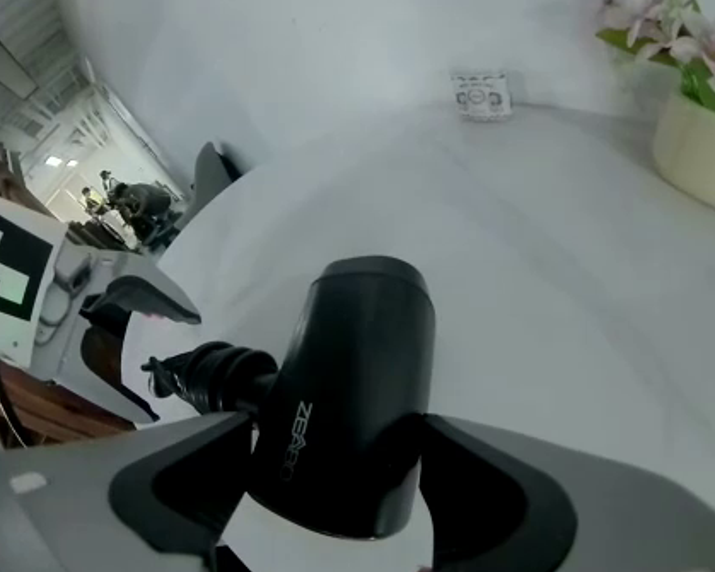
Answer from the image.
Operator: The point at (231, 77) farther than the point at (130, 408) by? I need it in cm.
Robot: 43 centimeters
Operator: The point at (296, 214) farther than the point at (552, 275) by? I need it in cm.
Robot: 17 centimeters
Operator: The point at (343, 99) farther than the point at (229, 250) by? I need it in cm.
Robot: 12 centimeters
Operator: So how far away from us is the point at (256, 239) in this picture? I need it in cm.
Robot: 33 centimeters
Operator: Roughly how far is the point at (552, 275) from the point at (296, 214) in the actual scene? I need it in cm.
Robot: 29 centimeters
